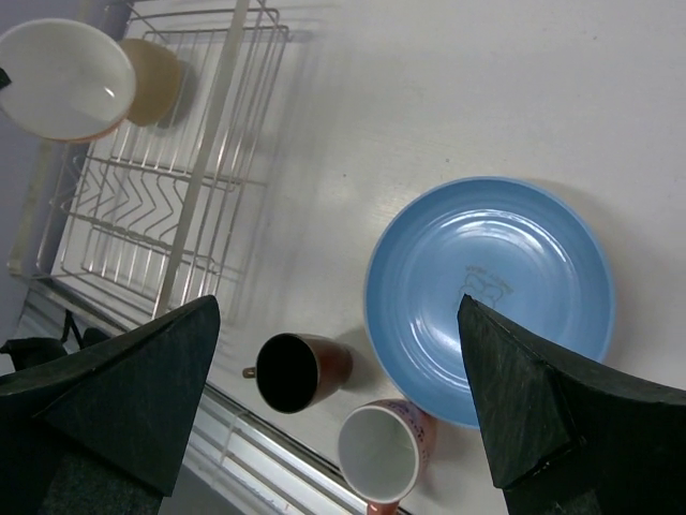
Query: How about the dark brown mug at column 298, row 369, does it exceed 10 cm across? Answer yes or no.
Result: no
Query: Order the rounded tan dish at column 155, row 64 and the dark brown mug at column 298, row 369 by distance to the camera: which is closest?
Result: Looks like the dark brown mug.
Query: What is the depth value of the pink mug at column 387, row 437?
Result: That's 34.5 cm.
